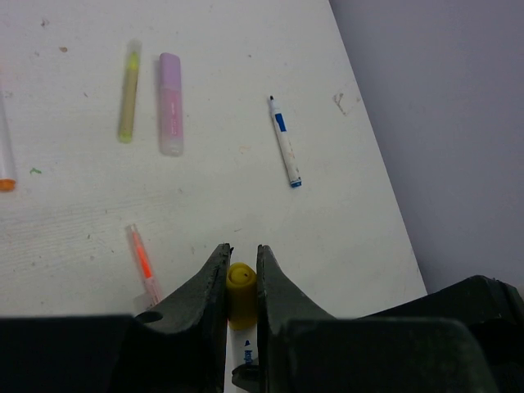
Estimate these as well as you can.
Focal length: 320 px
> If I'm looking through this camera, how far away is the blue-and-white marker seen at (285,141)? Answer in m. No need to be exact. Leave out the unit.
0.46
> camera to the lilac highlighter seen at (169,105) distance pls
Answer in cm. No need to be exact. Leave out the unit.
35
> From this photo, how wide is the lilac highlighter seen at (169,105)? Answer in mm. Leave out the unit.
26
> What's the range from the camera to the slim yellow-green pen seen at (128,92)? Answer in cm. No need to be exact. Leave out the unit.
33
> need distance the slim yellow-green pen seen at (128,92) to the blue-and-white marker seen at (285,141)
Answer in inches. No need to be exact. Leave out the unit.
8
